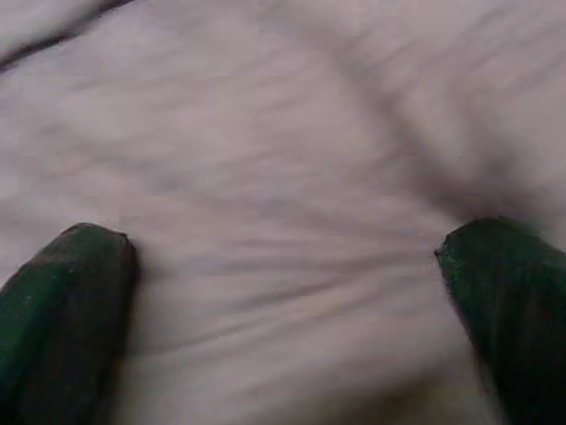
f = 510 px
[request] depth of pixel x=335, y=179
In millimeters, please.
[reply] 99 millimeters
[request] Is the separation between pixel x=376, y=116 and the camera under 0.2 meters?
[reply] Yes
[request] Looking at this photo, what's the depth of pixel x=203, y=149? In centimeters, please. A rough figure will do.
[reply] 10 centimeters
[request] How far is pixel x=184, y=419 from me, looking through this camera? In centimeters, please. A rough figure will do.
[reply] 9 centimeters
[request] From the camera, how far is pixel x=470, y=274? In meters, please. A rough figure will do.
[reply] 0.09 meters
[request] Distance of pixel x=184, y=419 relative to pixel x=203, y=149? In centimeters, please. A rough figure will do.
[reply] 5 centimeters
